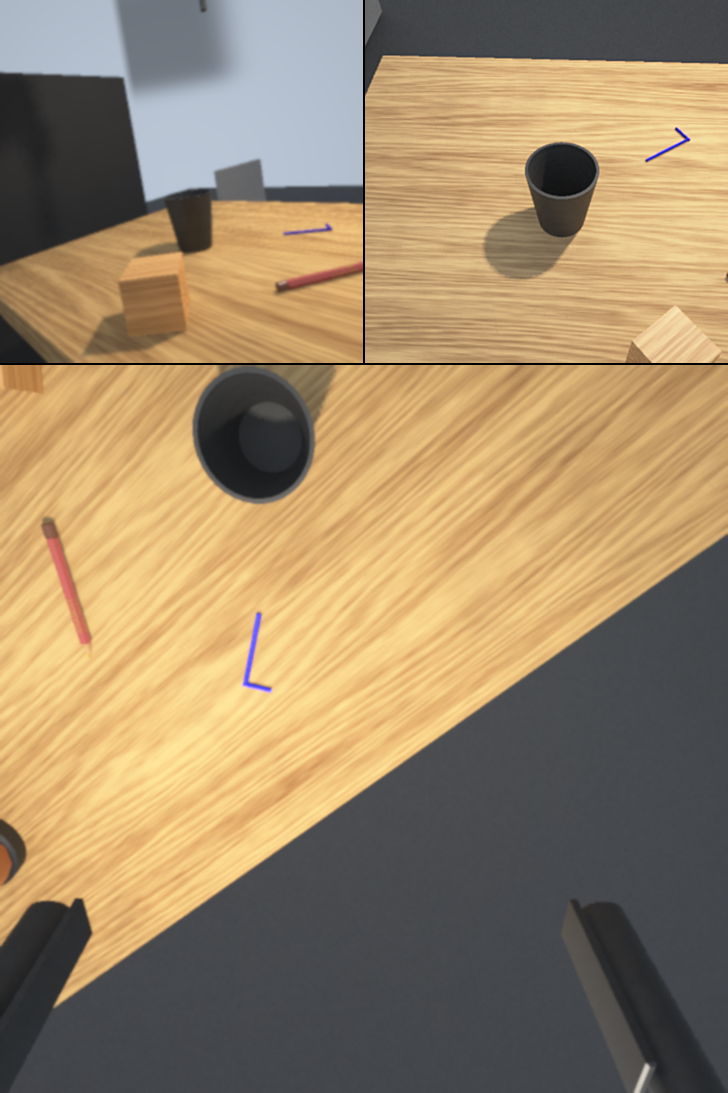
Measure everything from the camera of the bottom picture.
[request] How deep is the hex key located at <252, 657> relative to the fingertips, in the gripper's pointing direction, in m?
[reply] 0.379 metres
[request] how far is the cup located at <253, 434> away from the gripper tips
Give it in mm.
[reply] 396 millimetres
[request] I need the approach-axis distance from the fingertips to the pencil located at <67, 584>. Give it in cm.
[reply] 37.2 centimetres
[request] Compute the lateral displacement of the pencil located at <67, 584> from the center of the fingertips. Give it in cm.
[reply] left: 22.8 centimetres
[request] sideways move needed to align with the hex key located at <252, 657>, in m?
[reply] left: 0.086 metres
